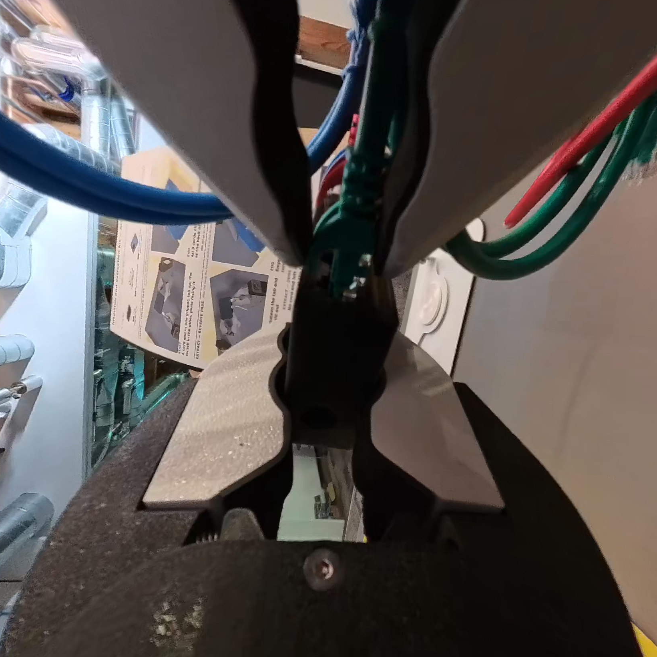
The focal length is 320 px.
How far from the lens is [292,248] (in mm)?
68

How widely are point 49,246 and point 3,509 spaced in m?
2.23

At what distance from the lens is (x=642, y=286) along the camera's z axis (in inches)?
8.28

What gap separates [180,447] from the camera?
0.233ft

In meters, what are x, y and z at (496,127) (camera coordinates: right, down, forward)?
(0.021, -0.025, 0.042)

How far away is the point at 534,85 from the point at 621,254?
0.858ft

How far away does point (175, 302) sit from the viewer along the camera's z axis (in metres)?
0.44

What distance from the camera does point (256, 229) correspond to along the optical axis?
0.07m

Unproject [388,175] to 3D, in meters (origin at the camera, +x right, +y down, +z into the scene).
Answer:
(0.011, -0.028, 0.061)

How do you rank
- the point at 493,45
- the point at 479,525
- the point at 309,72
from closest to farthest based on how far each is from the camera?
the point at 493,45, the point at 479,525, the point at 309,72

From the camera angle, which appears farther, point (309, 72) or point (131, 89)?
point (309, 72)

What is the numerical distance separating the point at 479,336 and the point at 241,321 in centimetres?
29.0

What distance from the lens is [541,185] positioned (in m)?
0.12

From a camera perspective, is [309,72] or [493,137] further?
[309,72]

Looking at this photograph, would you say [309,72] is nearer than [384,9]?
No

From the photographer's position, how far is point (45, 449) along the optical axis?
2.60 meters

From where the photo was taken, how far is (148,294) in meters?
0.47

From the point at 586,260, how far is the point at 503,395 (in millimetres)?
137

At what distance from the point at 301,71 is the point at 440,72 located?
0.96 metres

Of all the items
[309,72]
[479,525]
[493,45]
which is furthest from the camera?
[309,72]

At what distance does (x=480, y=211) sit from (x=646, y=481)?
23.8cm

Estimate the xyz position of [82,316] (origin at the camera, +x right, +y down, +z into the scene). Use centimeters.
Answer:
(-191.8, -7.6, 250.6)

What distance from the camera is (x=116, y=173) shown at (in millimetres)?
2816
